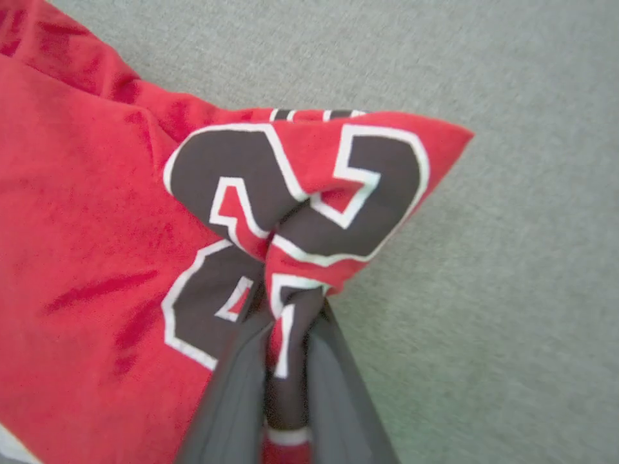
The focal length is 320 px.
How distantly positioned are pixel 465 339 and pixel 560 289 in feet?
0.121

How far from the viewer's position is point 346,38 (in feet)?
0.512

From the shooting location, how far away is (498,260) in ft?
0.374

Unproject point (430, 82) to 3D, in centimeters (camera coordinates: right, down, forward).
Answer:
(5.1, -6.3, 14.3)

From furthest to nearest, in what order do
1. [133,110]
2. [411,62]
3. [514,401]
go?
[411,62]
[133,110]
[514,401]

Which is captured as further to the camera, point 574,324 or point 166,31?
point 166,31

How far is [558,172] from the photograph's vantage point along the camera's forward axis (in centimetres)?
12.5

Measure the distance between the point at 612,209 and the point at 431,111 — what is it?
0.247ft

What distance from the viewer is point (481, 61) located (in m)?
0.149

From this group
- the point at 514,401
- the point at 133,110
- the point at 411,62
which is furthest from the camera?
the point at 411,62

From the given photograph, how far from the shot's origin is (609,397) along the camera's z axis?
10.0cm

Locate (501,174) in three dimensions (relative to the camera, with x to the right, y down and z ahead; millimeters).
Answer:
(72, -21, 125)

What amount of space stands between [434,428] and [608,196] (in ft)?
0.347

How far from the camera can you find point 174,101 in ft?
0.438

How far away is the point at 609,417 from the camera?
0.324 feet

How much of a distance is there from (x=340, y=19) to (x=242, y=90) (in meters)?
0.063

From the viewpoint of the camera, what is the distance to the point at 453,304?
11.0 cm

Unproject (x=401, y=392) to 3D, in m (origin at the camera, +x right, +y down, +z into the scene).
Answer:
(0.031, 0.054, 0.104)

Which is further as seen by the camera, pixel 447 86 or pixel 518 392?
pixel 447 86

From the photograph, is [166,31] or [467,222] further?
[166,31]

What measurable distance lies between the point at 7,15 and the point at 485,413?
24.8 centimetres

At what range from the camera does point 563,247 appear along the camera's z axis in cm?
11.5

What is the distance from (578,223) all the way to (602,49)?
0.318 ft
